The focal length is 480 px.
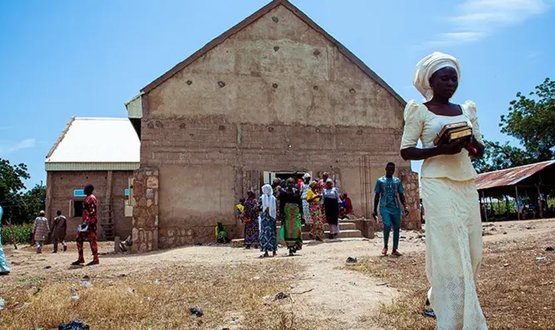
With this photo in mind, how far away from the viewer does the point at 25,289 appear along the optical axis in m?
6.88

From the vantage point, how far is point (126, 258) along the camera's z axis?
12398 millimetres

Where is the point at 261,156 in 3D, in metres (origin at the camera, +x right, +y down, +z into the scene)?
(-0.51, -0.27, 15.52)

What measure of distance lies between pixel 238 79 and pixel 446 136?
13.1m

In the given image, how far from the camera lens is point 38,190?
46.5 m

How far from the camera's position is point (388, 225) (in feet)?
29.0

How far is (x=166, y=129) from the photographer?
1493cm

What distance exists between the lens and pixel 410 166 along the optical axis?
55.1ft

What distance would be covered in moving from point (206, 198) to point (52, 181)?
38.6 ft

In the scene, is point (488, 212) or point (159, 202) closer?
point (159, 202)

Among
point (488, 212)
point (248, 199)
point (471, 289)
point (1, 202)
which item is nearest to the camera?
point (471, 289)

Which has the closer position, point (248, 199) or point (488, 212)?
point (248, 199)

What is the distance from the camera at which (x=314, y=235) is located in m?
13.1

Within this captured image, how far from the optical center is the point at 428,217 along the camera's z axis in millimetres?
3248

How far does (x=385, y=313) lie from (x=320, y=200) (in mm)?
8333

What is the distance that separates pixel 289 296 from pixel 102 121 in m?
26.8

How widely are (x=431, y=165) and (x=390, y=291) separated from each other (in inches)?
104

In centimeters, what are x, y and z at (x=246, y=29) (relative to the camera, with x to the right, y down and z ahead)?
(-103, -448, 1605)

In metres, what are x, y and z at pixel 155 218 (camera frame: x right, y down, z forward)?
(-3.67, 1.60, 14.53)

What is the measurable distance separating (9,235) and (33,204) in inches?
702

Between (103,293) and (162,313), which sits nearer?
(162,313)

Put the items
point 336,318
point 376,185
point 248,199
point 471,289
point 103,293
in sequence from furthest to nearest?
point 248,199 → point 376,185 → point 103,293 → point 336,318 → point 471,289

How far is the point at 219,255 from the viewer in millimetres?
11453
